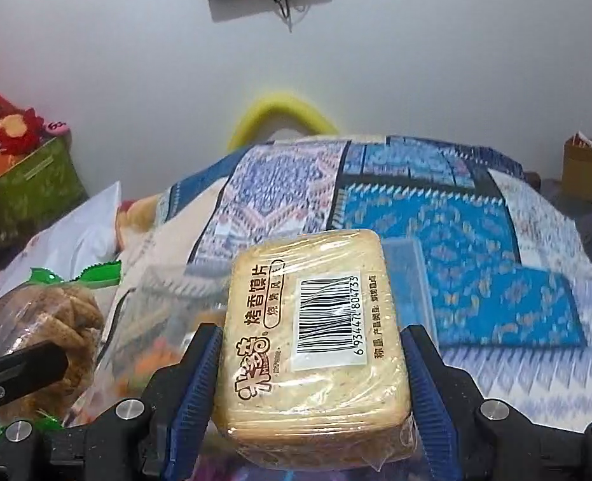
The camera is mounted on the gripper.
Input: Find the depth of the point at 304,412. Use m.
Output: 0.093
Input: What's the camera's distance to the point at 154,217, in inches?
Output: 30.3
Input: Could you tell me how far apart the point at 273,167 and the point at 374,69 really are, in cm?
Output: 82.6
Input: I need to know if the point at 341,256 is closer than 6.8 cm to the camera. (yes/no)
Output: no
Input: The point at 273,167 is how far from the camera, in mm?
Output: 573
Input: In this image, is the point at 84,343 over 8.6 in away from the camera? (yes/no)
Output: no
